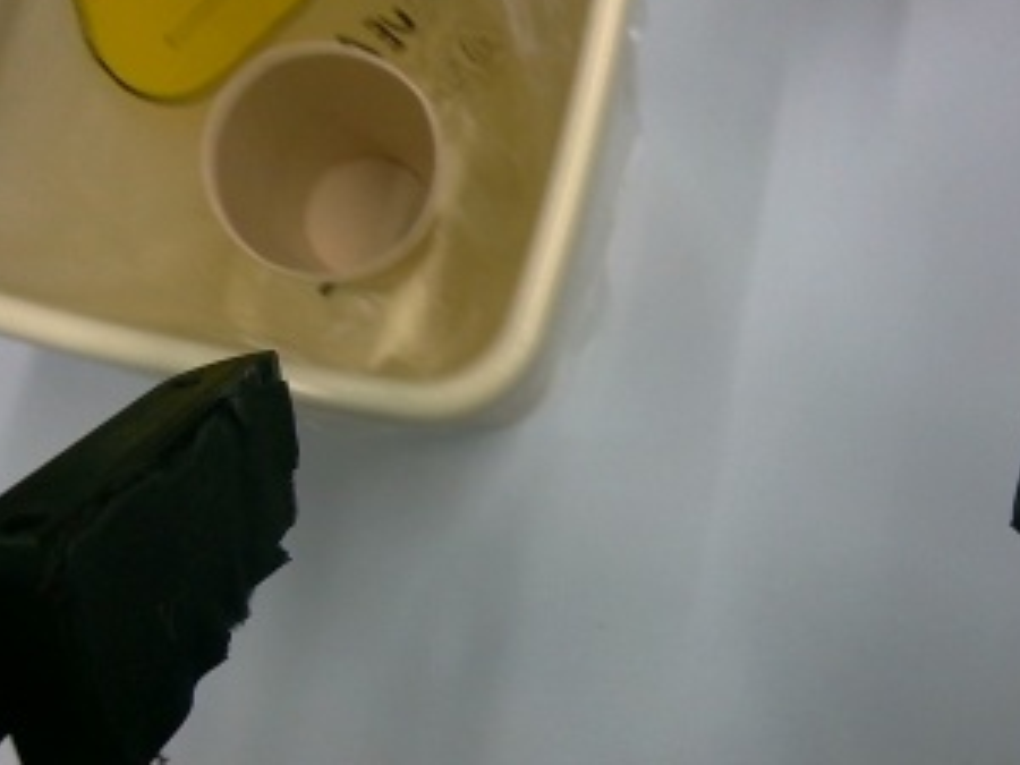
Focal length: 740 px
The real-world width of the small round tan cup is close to 8 cm.
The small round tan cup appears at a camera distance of 28 cm.
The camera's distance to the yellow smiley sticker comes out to 23 cm.
